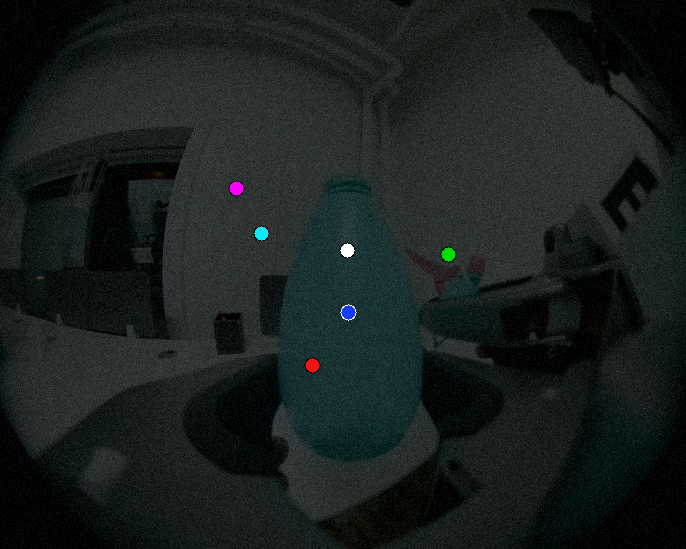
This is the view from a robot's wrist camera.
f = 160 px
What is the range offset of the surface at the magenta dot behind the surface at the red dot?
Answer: 60.1 cm
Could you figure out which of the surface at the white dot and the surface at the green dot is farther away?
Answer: The surface at the green dot
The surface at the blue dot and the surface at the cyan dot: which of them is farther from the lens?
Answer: The surface at the cyan dot
